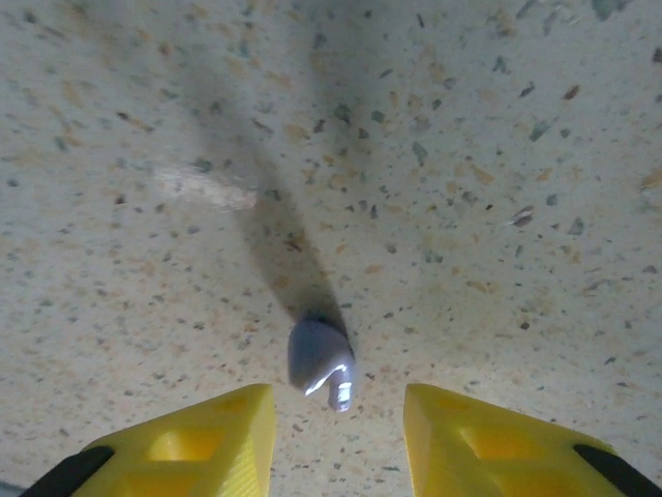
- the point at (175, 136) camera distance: 0.078 m
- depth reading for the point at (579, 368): 0.094 m
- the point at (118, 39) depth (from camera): 0.069 m
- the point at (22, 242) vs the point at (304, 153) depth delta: 0.025 m
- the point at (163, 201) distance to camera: 0.087 m
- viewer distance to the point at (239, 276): 0.095 m
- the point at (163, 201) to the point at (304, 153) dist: 0.034 m
